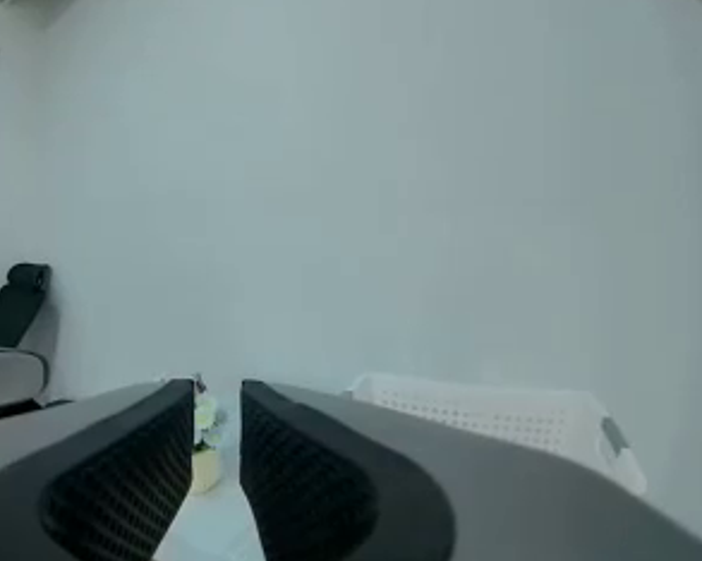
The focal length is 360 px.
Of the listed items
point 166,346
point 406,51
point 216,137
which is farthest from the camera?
point 166,346

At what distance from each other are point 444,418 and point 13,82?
2.62m

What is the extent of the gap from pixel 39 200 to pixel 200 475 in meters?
1.89

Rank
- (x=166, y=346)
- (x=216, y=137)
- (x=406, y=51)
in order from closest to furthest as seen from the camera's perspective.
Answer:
(x=406, y=51)
(x=216, y=137)
(x=166, y=346)

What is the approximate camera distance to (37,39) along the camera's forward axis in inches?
53.96

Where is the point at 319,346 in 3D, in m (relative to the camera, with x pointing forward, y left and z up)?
(1.074, 0.084, -0.189)

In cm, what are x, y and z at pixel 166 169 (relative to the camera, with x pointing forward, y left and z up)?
(117.2, 66.6, 40.3)

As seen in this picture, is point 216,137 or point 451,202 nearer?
point 451,202

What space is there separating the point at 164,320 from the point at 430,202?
1.01 meters

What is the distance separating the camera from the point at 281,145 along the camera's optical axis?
1.03m

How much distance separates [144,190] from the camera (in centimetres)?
121.6

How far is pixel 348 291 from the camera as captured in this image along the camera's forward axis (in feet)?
3.38

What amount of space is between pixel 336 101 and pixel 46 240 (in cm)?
171.6

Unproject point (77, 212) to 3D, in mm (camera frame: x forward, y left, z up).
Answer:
(1373, 1282, 284)

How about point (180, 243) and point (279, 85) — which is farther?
point (180, 243)

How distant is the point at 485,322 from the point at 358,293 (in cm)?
32.3

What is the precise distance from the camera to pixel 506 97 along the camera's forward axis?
0.85 meters

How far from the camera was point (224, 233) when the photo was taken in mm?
1129

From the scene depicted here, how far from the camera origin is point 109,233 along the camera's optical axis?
1.31 metres

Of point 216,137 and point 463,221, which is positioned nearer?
point 463,221

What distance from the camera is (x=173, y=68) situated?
110.8 cm

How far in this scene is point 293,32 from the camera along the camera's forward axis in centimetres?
96.2

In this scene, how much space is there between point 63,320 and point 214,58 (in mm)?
1524
